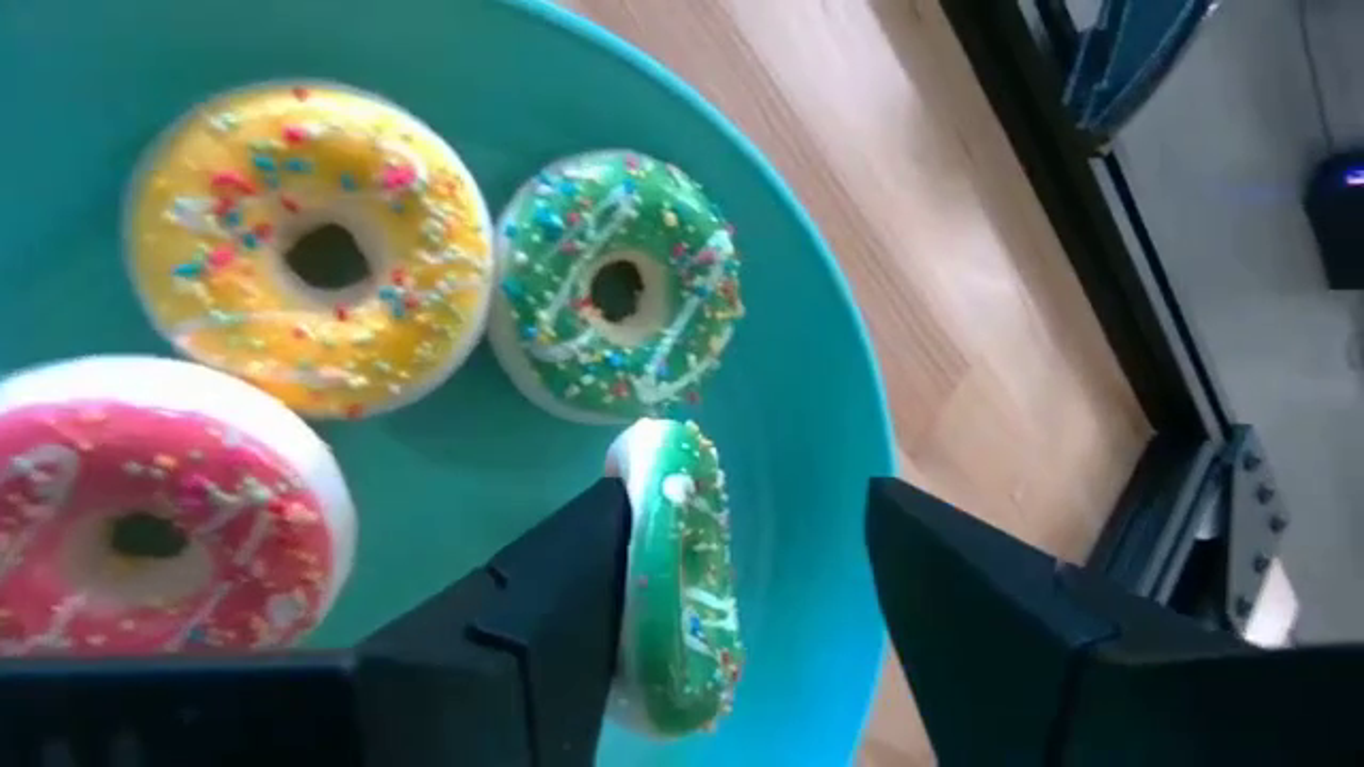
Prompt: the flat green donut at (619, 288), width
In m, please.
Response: about 0.043 m

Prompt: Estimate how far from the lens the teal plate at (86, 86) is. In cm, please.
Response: about 8.3 cm

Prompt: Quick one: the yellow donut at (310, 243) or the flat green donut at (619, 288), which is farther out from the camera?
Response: the flat green donut

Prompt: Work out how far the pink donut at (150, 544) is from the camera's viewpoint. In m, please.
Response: about 0.083 m

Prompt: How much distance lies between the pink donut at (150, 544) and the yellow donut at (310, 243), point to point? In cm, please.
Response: about 4.5 cm

